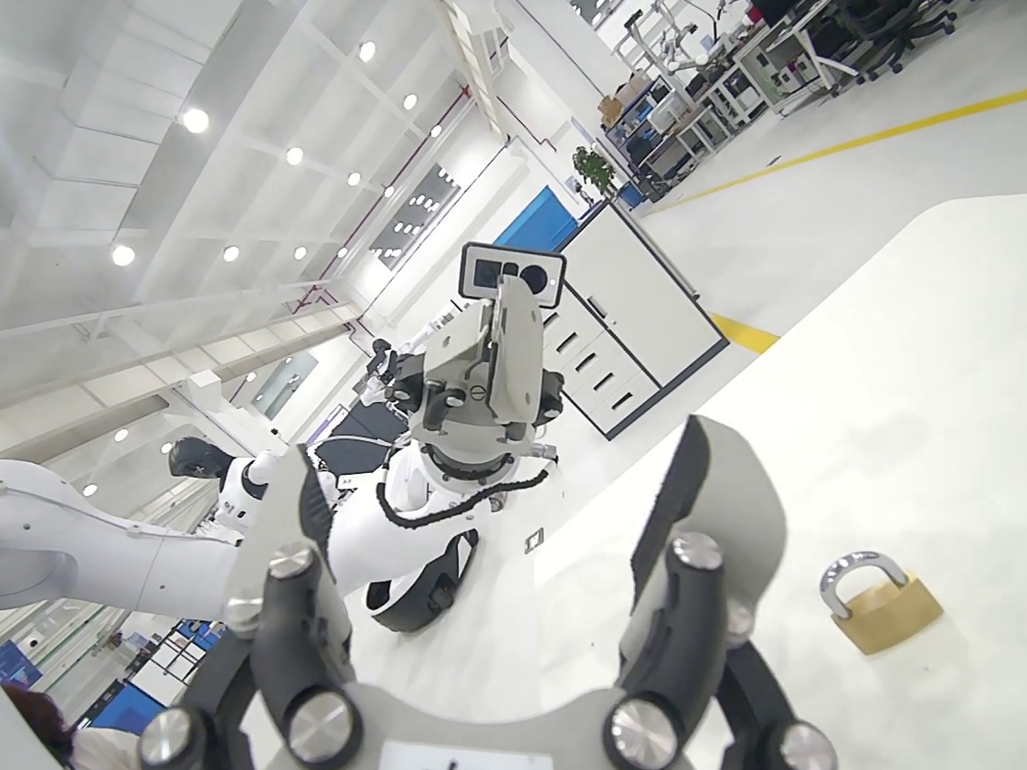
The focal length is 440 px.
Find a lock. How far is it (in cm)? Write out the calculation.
Pixel: (889, 612)
Edges: (839, 628), (907, 573)
Apparent span = √((907 - 839)² + (628 - 573)²) = 87 px
True span ≈ 4.2 cm
Distance = focal length · true span / apparent span = 440 · 4.2 / 87 = 21.2 cm
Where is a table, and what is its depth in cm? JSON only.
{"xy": [927, 356], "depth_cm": 31.0}
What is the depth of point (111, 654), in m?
4.394
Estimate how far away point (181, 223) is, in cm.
381.7
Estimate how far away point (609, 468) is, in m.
2.122
